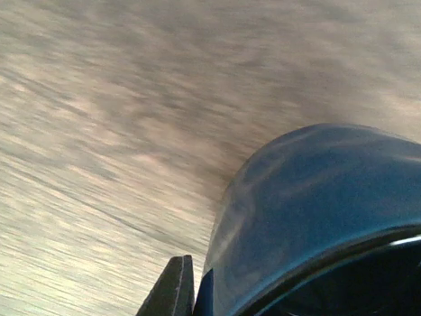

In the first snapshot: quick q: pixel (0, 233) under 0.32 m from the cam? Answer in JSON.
{"estimate": true}
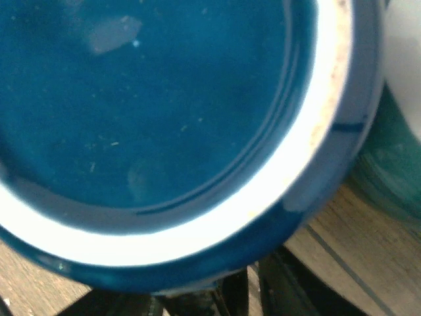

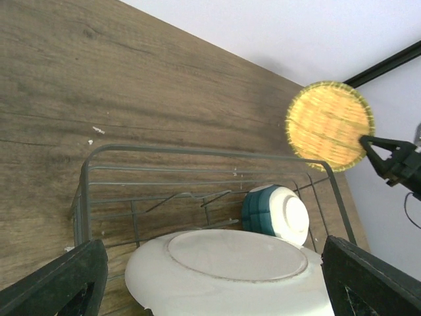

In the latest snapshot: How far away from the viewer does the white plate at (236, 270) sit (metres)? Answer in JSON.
{"estimate_m": 0.203}
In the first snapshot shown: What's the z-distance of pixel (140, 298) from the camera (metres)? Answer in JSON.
{"estimate_m": 0.158}
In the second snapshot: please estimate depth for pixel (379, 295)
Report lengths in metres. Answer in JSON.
{"estimate_m": 0.127}
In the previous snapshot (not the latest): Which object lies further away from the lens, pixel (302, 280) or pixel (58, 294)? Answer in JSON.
{"estimate": "pixel (58, 294)"}
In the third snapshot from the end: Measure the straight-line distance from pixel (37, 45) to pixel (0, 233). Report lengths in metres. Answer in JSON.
{"estimate_m": 0.076}
